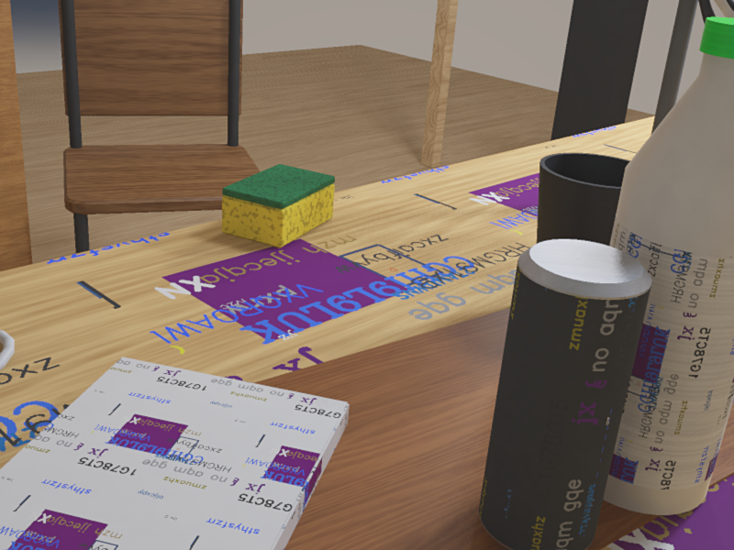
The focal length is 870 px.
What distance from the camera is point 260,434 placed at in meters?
0.431

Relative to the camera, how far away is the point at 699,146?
36.0cm

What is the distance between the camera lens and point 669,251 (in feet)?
1.215

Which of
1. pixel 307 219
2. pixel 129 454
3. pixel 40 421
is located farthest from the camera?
pixel 307 219

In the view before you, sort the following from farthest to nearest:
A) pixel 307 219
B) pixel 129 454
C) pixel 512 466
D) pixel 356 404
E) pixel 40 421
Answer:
pixel 307 219 → pixel 356 404 → pixel 40 421 → pixel 129 454 → pixel 512 466

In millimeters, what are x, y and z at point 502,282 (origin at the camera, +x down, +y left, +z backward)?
(6, -103, -664)

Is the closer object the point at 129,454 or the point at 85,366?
the point at 129,454

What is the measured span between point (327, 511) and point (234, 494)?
4.4 centimetres

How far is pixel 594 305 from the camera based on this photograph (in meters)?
0.329

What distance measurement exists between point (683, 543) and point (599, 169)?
0.948ft

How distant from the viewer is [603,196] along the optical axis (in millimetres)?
544

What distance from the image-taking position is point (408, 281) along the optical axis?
65.3 centimetres

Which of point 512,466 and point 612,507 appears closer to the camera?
point 512,466

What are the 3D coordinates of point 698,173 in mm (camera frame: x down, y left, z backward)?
(-42, -136, -359)

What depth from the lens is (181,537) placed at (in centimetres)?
36.0

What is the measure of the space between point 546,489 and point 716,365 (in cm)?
9.7

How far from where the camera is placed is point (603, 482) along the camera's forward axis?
37.3 centimetres

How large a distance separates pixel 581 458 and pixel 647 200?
0.113 metres

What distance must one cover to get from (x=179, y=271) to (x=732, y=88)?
0.408m

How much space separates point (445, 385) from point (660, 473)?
0.142 m

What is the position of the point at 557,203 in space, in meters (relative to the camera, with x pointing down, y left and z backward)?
(-0.046, -0.123, -0.563)

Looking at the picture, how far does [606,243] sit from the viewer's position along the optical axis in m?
0.561
